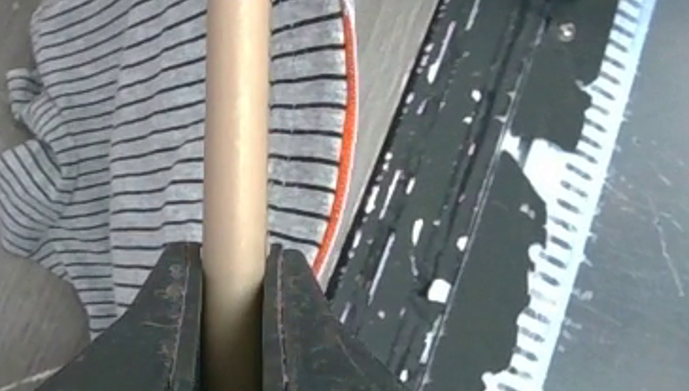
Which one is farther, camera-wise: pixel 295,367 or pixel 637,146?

Pixel 637,146

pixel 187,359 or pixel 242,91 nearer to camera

Pixel 187,359

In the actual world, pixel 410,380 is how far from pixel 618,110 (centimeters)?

21.0 centimeters

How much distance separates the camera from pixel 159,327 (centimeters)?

10.0 centimeters

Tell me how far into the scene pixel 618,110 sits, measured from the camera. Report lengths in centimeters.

51.0 centimeters

